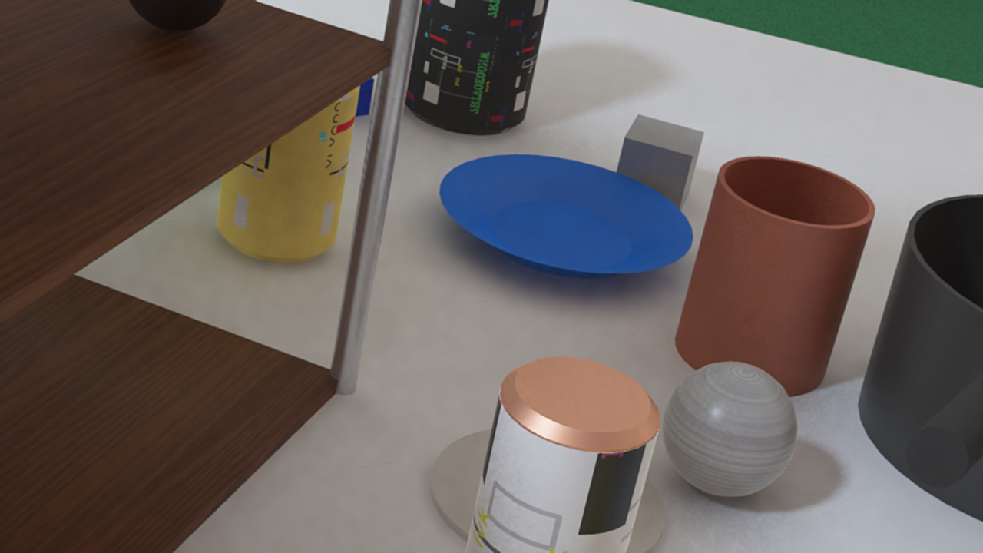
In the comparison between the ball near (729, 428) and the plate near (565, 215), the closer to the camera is the ball.
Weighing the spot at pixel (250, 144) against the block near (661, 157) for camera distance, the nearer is the spot at pixel (250, 144).
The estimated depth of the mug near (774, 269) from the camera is eighty-four centimetres.
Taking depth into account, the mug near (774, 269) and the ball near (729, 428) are twelve centimetres apart.
